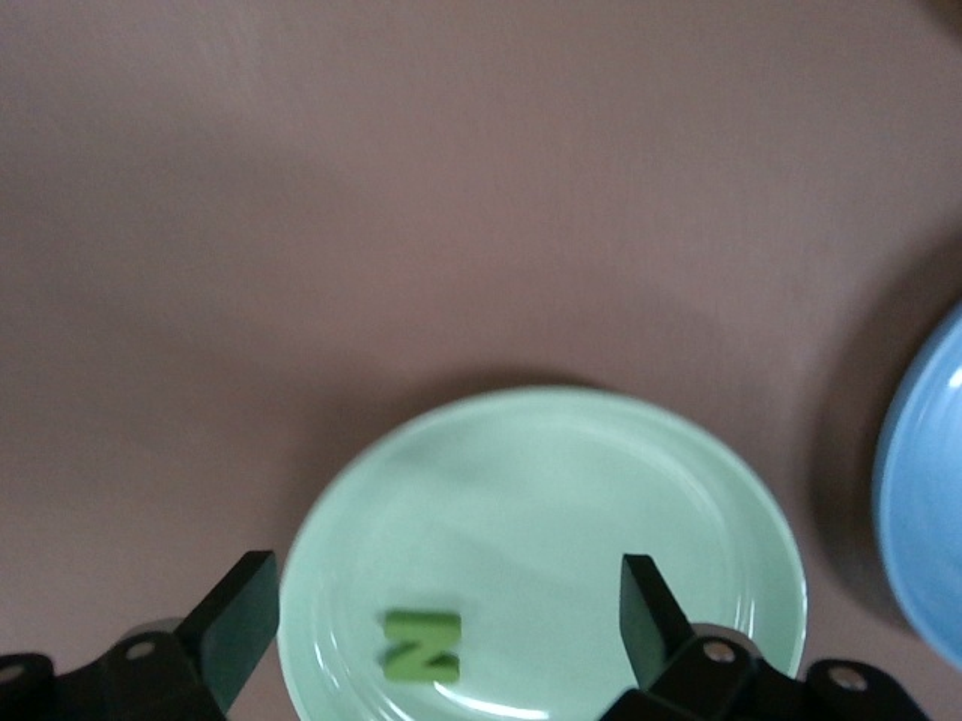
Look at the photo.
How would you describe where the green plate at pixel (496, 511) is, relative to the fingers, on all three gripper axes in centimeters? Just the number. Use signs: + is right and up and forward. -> +1.4, +0.0, +6.3
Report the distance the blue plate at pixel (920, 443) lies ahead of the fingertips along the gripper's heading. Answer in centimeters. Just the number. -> 5.7
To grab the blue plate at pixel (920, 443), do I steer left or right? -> right
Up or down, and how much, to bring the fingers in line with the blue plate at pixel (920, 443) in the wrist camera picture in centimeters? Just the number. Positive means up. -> +2.8
